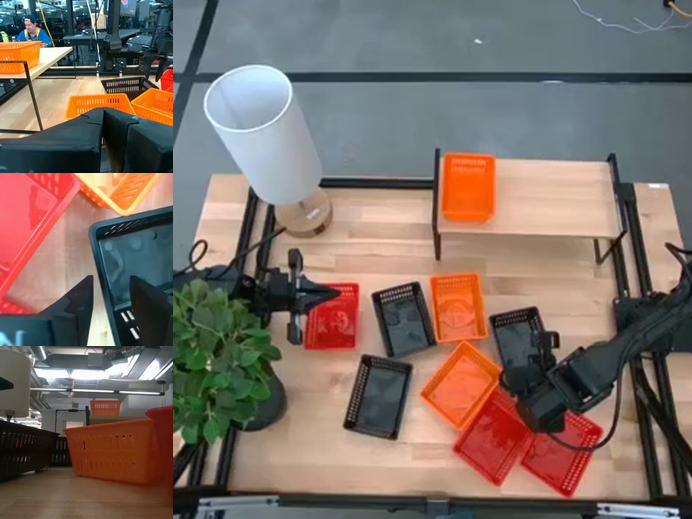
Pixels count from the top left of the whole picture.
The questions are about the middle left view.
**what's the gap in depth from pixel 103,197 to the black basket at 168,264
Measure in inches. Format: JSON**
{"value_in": 3.2}

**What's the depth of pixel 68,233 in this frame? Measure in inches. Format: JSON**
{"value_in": 6.6}

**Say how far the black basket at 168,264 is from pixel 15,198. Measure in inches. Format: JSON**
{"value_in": 7.4}

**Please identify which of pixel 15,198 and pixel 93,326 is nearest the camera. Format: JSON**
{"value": "pixel 15,198"}

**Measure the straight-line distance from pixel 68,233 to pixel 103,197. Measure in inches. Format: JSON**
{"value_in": 2.8}

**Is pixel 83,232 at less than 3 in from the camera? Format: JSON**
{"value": false}

